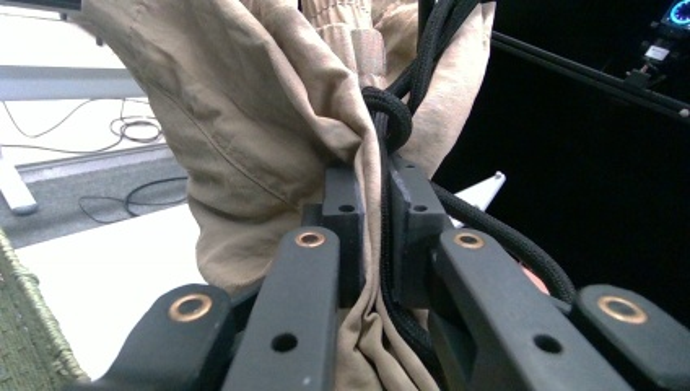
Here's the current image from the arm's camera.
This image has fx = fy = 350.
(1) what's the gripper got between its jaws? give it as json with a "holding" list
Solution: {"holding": ["tan fabric", "black cord"]}
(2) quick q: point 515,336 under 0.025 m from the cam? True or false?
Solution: False.
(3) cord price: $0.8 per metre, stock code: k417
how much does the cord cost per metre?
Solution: the cord costs $0.8 per metre.
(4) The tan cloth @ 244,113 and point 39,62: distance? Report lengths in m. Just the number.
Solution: 1.889
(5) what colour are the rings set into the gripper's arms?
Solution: copper or bronze
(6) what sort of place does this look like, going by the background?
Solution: an indoor workspace with cables on the floor
